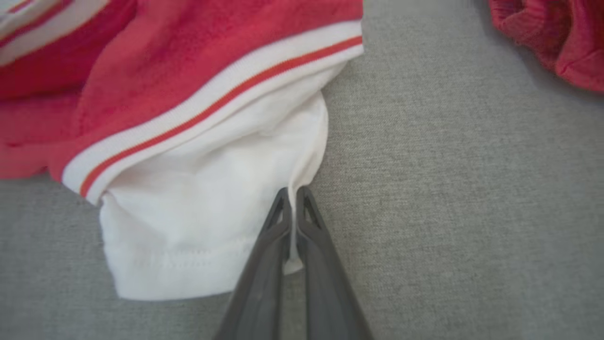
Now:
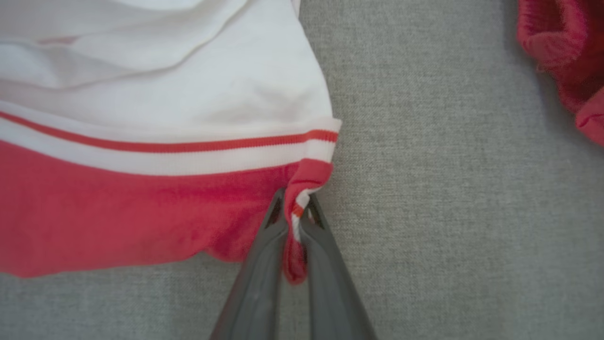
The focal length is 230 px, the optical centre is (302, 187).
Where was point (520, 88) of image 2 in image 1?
[505, 60]
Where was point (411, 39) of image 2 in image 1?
[410, 36]
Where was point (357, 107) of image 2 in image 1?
[376, 82]
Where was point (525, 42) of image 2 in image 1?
[500, 25]
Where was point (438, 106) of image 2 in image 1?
[441, 76]
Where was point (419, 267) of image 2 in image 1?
[452, 197]
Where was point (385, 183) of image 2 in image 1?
[408, 132]
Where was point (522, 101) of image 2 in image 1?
[510, 68]
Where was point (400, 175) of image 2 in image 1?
[421, 126]
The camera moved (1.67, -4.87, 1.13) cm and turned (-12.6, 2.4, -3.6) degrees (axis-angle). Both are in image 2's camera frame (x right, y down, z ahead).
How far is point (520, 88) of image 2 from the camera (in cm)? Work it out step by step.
In image 1: (505, 60)
Lens distortion: too large to triangulate
Depth ≈ 10.9 cm
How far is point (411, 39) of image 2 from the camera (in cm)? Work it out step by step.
In image 1: (410, 36)
Lens distortion: small
Corrected for the turn = (410, 36) rotated by (12.6, -2.4, 3.6) degrees = (430, -37)
Disparity in y = -37 - 39 = -76 px
Pixels from centre = -37 - 187 = -224 px
Depth = (focal length * move down - pixels from centre * move ahead) / disparity = (230 * (-4.87) - (-224) * 1.13) / (-76) = (-1120.1 - (-253.12)) / (-76) = -866.98 / (-76) = 11.4 cm
